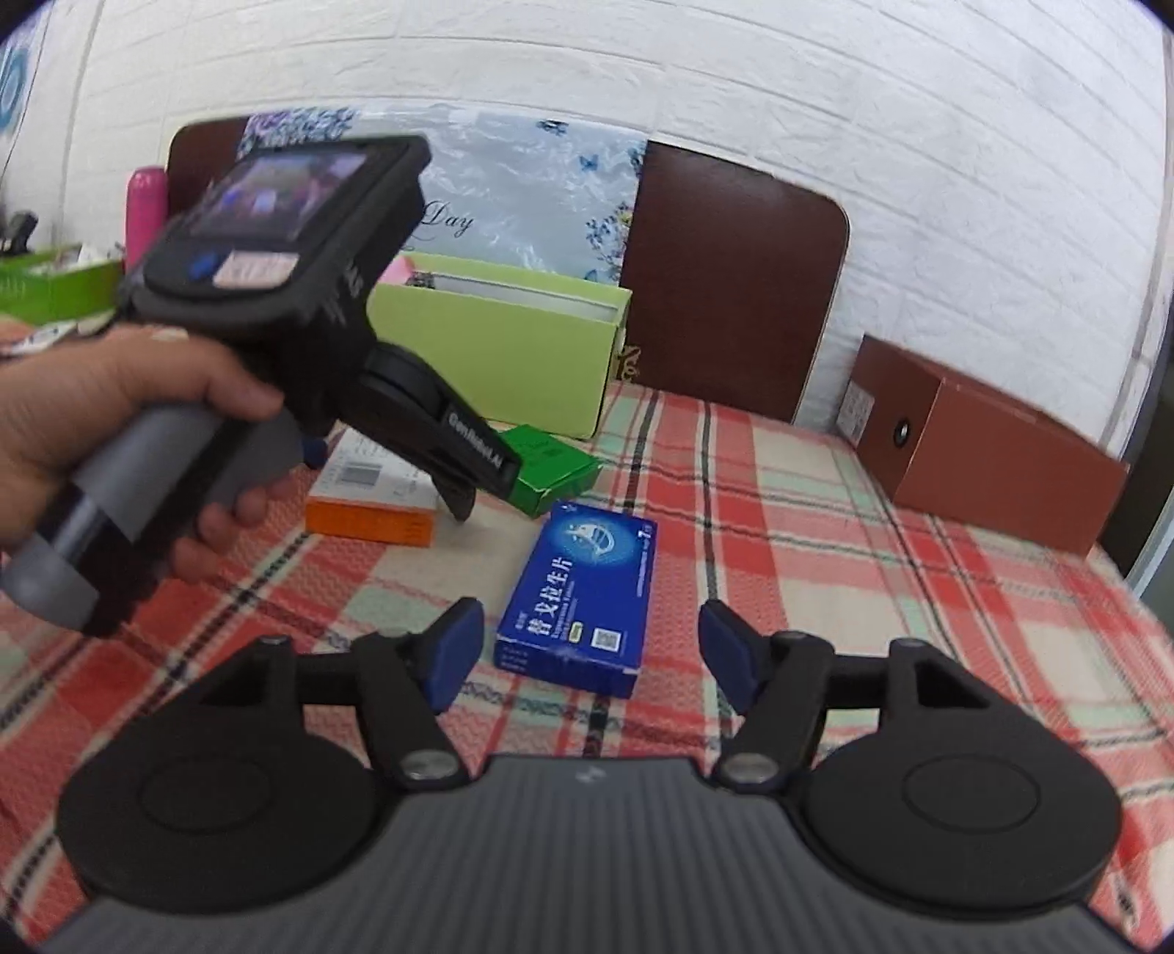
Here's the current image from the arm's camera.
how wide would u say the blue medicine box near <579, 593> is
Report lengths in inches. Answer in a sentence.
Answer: The blue medicine box near <579, 593> is roughly 2.2 in across.
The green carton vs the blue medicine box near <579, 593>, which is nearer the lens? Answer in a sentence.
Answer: Comparing the green carton with the blue medicine box near <579, 593>, the nearer to the camera is the blue medicine box.
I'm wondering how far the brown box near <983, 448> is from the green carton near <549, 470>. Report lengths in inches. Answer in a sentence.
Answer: The vector from the green carton to the brown box near <983, 448> has a length of 13.8 in.
